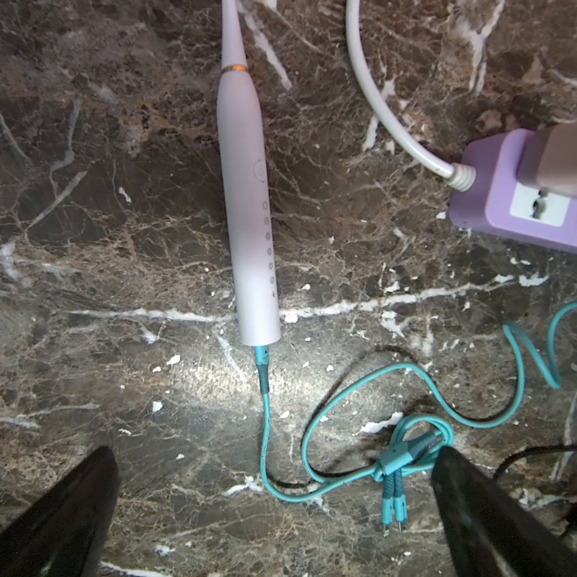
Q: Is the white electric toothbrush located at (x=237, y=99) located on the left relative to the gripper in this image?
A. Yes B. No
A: A. Yes
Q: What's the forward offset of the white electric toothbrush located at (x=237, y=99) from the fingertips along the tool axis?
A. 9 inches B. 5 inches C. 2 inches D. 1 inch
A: B. 5 inches
